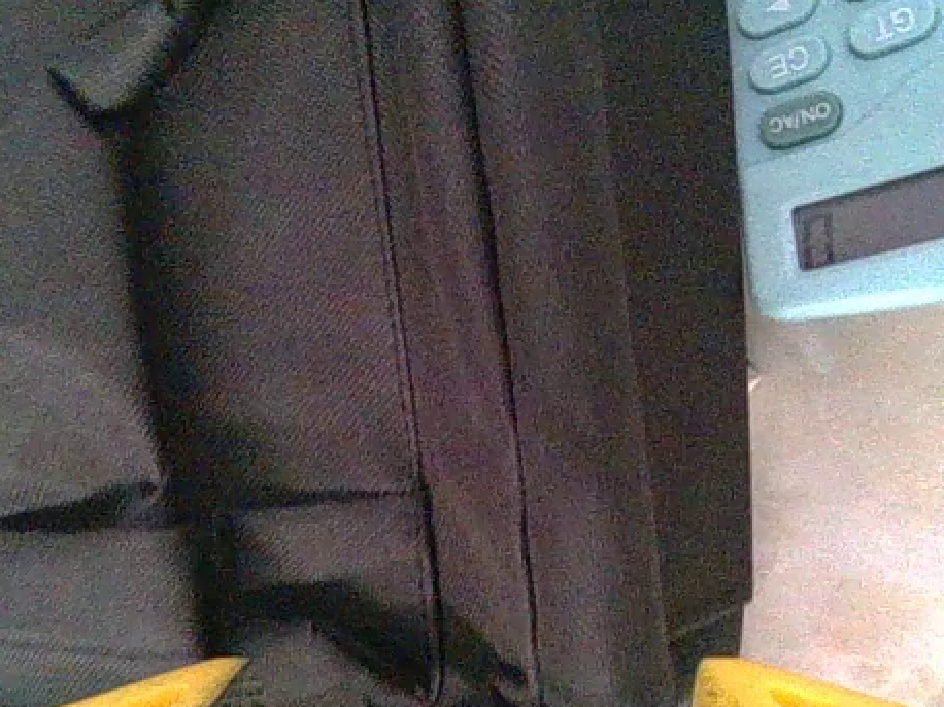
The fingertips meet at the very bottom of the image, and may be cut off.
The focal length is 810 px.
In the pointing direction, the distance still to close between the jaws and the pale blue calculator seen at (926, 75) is 4.3 inches.
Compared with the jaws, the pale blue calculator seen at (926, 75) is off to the right.
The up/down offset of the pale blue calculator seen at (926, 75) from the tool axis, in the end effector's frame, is 2.3 inches up.
